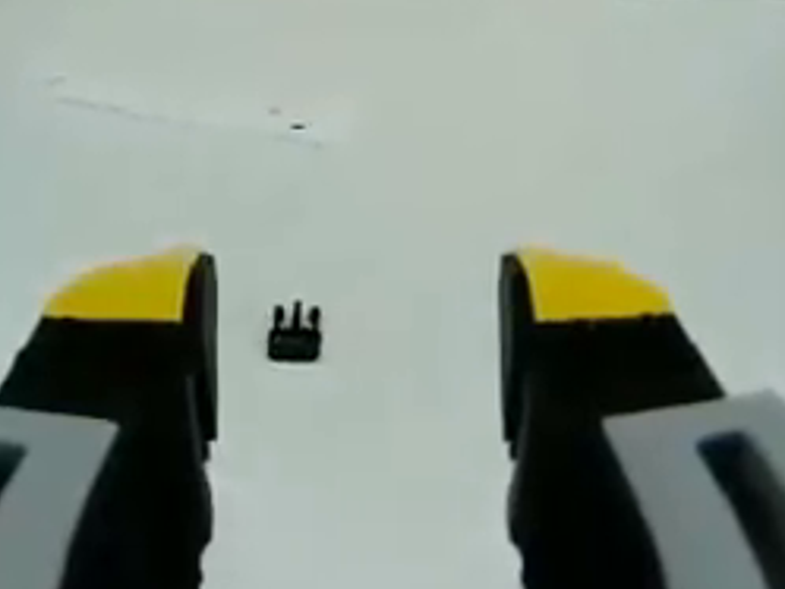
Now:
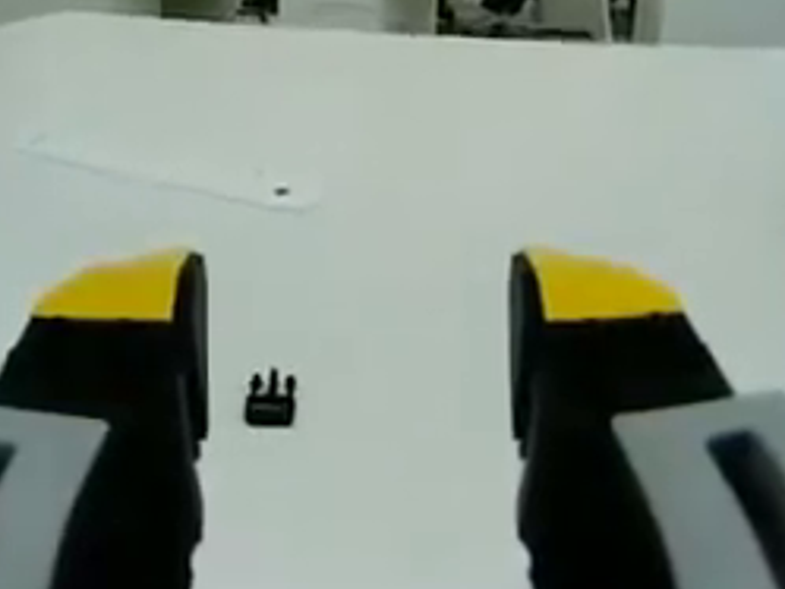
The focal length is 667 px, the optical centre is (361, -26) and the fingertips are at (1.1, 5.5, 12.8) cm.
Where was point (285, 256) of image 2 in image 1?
[303, 194]
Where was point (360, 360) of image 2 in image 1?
[379, 299]
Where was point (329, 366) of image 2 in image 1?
[353, 299]
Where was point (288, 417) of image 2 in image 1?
[312, 351]
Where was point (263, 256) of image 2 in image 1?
[281, 194]
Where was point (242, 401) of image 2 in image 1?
[265, 335]
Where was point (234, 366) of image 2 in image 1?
[256, 302]
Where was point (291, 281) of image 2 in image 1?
[310, 220]
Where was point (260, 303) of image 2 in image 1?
[281, 240]
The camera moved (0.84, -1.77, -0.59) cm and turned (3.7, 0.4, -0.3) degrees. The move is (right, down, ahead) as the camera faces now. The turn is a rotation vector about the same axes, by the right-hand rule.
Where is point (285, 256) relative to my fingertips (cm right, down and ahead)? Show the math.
Match in image 1: (303, 194)
Lens distortion: too large to triangulate
Depth ≈ 35.8 cm
Right of the camera ≈ -4.4 cm
Down from the camera ≈ 16.3 cm
From the fingertips = (right, down, depth) - fingertips = (-4.4, 16.3, 35.8) - (1.1, 5.5, 12.8) = (-5.5, 10.8, 23.0) cm
Is that point where the fingertips would close? no
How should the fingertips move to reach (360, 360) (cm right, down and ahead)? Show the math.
Match in image 1: (379, 299)
Lens distortion: too large to triangulate
Depth ≈ 26.4 cm
Right of the camera ≈ 0.0 cm
Down from the camera ≈ 17.4 cm
From the fingertips = (right, down, depth) - fingertips = (0.0, 17.4, 26.4) - (1.1, 5.5, 12.8) = (-1.1, 11.9, 13.6) cm
Is that point where the fingertips would close? no
